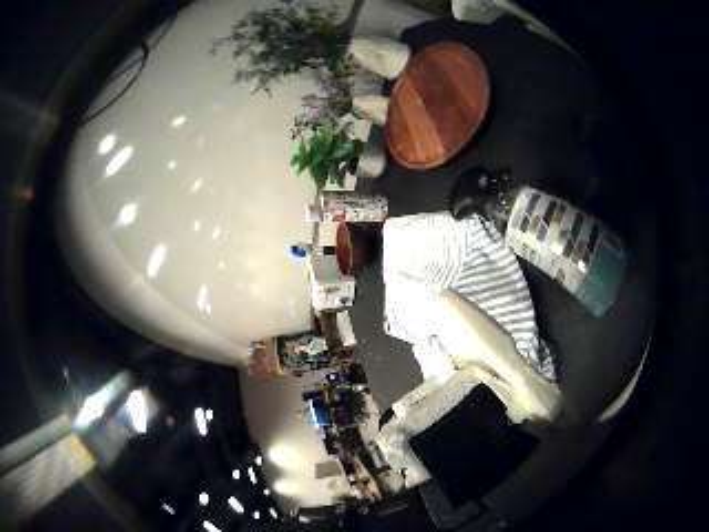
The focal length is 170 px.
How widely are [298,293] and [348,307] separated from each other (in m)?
0.590

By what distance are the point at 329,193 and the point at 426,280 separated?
0.298 metres

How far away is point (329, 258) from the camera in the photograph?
2.777 feet

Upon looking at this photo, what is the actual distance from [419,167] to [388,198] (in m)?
0.190

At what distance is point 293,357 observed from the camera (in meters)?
1.457

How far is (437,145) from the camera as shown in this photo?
0.696ft

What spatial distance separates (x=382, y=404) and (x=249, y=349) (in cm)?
262.3

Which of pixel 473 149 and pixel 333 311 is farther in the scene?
pixel 333 311

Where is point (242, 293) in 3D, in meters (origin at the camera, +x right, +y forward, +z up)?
(-0.848, 1.140, -0.237)

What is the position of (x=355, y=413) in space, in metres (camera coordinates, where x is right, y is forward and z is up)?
(0.082, 3.522, -4.045)

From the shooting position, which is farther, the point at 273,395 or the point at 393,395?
the point at 273,395

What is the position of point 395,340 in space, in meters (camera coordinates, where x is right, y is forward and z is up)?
(0.126, 0.456, -0.226)

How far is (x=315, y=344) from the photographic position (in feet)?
4.688

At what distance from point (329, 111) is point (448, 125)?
0.248 metres

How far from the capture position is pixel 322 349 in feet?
4.611

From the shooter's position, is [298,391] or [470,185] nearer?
[470,185]

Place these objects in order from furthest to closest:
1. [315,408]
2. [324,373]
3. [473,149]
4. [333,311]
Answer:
1. [324,373]
2. [315,408]
3. [333,311]
4. [473,149]

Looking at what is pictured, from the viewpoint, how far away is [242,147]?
1.503 ft

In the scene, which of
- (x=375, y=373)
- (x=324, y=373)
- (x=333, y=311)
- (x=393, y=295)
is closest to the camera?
(x=393, y=295)

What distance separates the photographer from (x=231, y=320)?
55.04 inches

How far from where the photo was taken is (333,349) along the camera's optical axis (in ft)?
4.670

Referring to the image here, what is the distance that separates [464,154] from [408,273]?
0.260 metres

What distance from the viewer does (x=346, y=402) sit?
374.8 cm
